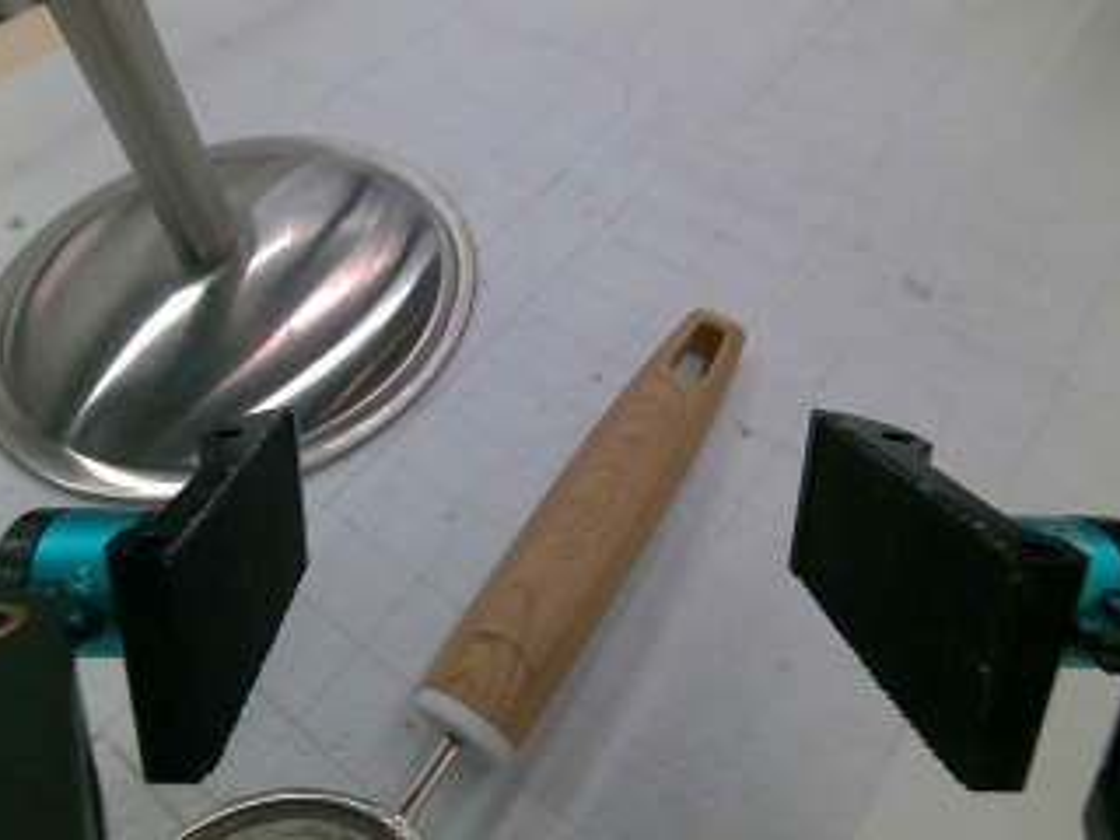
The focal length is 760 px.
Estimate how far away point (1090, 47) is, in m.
0.28
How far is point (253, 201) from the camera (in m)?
0.23
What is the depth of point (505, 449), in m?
0.19
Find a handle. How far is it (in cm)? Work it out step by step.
Position in the image: (516, 645)
Opposite edges: (547, 497), (635, 555)
Size in pixels = √((635 − 547)² + (555 − 497)²) = 105 px
Real size ≈ 2.1 cm
Distance = focal length × real size ÷ size in pixels = 760 × 2.1 ÷ 105 = 15.2 cm
